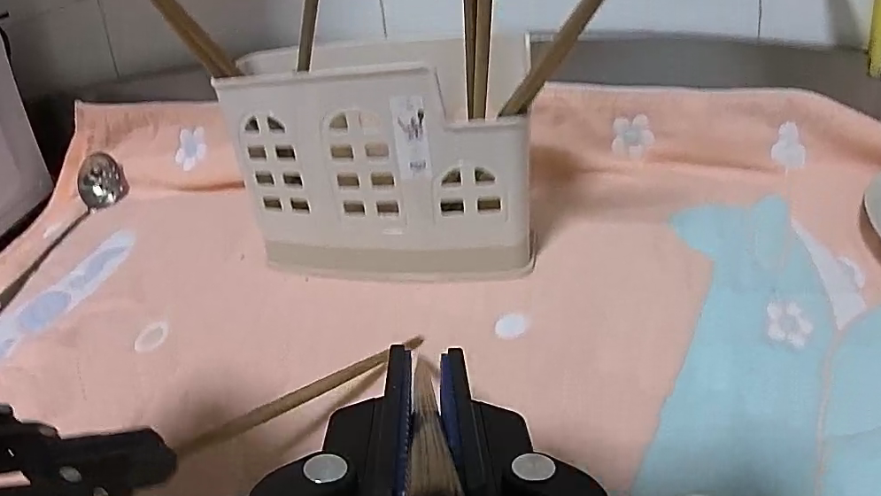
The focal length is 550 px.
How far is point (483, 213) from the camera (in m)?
0.325
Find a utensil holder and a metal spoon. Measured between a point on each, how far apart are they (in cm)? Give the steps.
Utensil holder: at (367, 174), depth ≈ 32.1 cm
Metal spoon: at (102, 186), depth ≈ 51.8 cm
Offset across the image ≈ 31.1 cm
Depth offset = 51.8 - 32.1 = 19.7 cm
Straight-line distance = √(offset across the image² + depth offset²) = √(31.1² + 19.7²) = 36.8 cm
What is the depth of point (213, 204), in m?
0.485
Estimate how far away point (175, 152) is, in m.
0.522
